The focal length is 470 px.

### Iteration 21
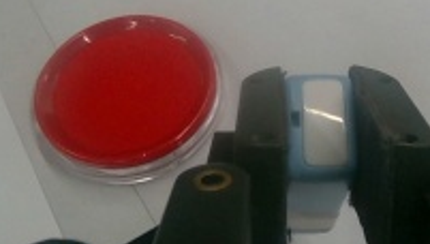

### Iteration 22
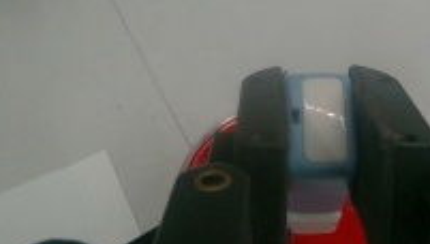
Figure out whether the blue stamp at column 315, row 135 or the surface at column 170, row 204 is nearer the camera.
the surface at column 170, row 204
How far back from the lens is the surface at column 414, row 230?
7.6 centimetres
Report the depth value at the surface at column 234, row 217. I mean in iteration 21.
6.4 centimetres
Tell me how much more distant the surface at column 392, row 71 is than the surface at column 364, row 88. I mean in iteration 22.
11.0 centimetres
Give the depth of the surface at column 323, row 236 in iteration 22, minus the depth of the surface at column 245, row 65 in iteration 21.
-6.1 centimetres
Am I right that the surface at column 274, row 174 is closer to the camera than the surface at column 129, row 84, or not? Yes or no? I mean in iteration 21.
yes
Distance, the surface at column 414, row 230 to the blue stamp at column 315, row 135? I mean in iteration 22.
2.5 centimetres
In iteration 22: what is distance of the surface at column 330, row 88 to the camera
9.4 centimetres
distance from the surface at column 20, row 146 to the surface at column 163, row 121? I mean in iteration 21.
6.4 centimetres
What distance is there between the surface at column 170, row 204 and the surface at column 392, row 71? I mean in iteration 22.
16.0 centimetres
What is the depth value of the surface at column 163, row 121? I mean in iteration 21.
19.3 centimetres
